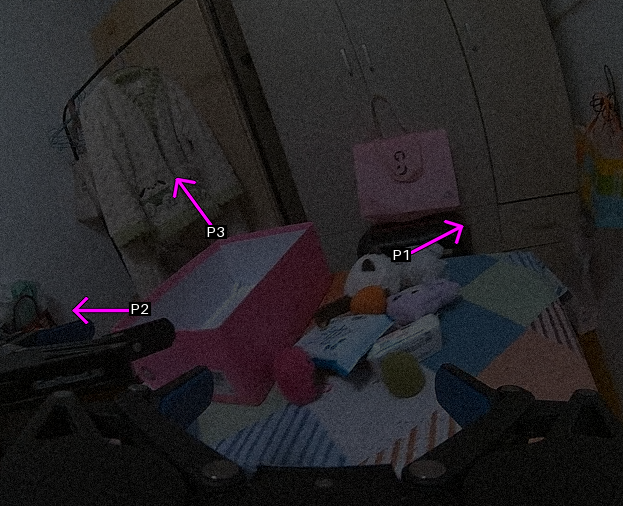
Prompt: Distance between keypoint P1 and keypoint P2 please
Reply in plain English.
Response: approx 164.6 centimeters

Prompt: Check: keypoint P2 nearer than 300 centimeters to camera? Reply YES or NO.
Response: YES

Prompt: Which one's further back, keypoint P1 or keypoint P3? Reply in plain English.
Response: Keypoint P3 is further away.

